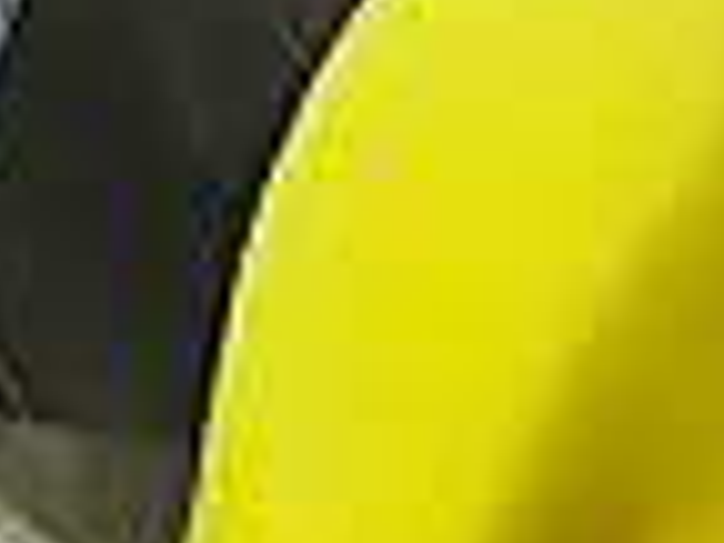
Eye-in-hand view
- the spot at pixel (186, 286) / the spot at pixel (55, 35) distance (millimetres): 129
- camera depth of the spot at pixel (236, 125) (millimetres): 276
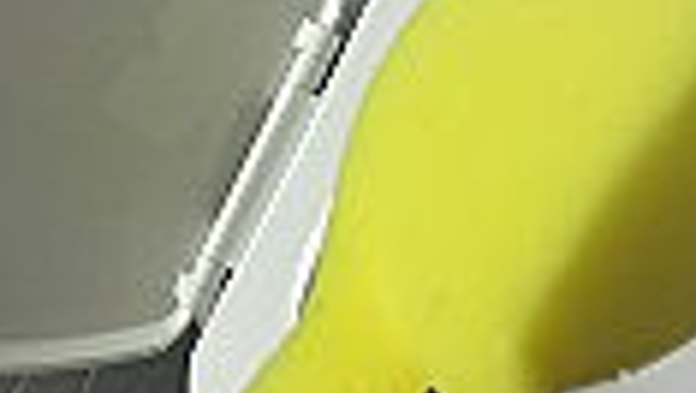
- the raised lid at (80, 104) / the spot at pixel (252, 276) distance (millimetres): 145
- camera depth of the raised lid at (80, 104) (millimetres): 308
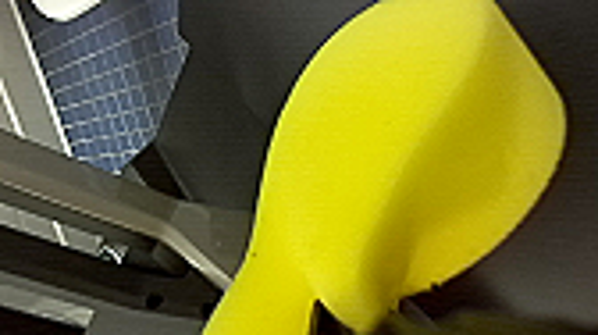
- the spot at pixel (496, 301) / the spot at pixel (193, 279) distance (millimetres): 186
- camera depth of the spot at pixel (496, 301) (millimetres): 190
